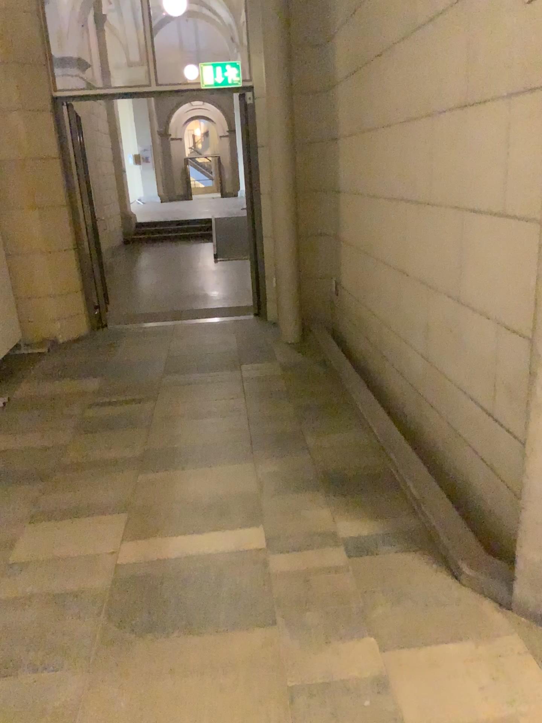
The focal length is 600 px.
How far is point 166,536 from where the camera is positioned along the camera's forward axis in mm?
2518

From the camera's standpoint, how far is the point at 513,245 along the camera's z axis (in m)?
2.10

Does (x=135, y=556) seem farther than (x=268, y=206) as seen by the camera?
No

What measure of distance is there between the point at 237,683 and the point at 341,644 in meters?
0.35

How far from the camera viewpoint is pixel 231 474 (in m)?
3.02

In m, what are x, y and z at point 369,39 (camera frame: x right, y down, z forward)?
(0.60, -1.89, 3.60)

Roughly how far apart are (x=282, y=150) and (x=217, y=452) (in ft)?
8.74

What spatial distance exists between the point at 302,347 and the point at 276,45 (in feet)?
7.70

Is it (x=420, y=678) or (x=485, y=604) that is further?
(x=485, y=604)

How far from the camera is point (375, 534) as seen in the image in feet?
8.09

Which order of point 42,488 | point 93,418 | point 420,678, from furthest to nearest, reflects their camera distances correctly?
point 93,418 → point 42,488 → point 420,678

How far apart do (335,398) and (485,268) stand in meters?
1.75

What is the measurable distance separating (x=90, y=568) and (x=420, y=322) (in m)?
2.00

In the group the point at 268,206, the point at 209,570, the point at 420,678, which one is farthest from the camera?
the point at 268,206

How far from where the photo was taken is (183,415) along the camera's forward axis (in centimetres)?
377

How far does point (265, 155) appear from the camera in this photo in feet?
15.7

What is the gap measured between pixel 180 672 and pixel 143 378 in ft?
9.22

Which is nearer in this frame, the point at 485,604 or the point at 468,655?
the point at 468,655

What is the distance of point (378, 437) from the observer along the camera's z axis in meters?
3.29

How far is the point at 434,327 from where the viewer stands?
2.98 metres

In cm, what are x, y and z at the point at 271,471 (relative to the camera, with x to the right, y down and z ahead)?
(1, 60, 303)

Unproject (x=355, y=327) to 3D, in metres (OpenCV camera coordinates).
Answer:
(0.66, -0.20, 4.63)

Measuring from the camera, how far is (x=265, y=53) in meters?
4.59
